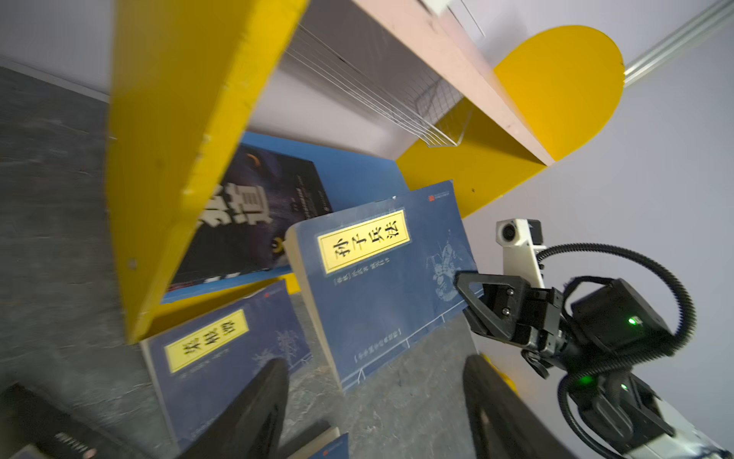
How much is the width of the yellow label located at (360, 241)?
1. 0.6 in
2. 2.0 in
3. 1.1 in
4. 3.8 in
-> 3. 1.1 in
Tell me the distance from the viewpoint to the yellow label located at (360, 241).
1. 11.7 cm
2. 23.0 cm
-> 2. 23.0 cm
